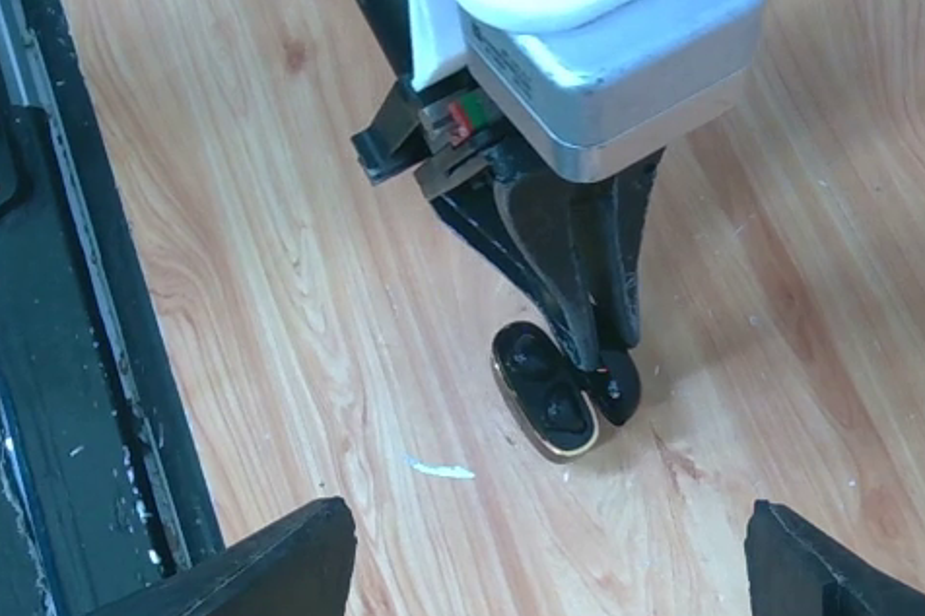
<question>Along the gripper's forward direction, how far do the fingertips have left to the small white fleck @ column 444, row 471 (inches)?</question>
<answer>About 4.9 in.</answer>
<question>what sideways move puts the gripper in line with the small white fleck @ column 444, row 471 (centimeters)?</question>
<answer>Left by 4.8 cm.</answer>
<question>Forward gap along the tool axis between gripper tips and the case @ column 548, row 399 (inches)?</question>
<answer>About 4.5 in.</answer>
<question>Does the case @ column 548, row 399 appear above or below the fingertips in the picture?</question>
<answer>Above.</answer>
